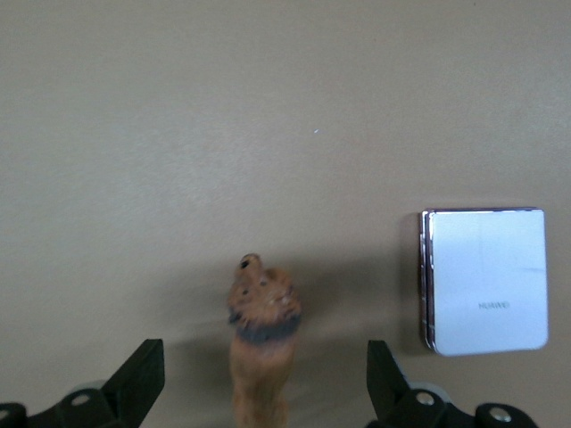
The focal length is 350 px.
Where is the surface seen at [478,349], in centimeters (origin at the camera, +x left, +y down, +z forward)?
(-11.4, 7.9, 20.4)

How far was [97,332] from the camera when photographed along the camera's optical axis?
0.200 metres

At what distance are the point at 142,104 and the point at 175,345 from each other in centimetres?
14.3

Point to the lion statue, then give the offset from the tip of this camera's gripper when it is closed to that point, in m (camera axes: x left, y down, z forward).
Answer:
(260, 342), offset (0.001, -0.009, -0.017)

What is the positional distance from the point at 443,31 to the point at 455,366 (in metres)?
0.211

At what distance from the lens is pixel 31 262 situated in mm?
198

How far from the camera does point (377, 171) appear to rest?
8.35 inches

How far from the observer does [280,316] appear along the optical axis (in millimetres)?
146

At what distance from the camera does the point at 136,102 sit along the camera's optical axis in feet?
0.662

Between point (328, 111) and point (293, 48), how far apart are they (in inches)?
1.71

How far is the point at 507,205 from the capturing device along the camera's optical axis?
8.58 inches

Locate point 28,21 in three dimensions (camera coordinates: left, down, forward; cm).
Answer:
(14.9, -11.2, 19.7)

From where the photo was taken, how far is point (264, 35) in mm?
207

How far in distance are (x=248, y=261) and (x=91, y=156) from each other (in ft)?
0.390

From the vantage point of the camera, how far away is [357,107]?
211 mm
